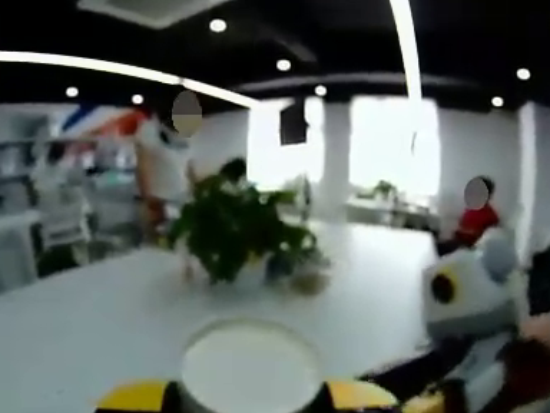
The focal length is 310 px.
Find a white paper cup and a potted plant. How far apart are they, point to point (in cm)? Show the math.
White paper cup: at (251, 383), depth ≈ 9.2 cm
Potted plant: at (231, 225), depth ≈ 72.1 cm
Offset across the image ≈ 10.6 cm
Depth offset = 72.1 - 9.2 = 62.9 cm
Distance = √(offset across the image² + depth offset²) = √(10.6² + 62.9²) = 63.8 cm
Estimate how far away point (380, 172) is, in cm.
469.0
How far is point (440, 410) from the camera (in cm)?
15.3
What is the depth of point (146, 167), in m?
1.495
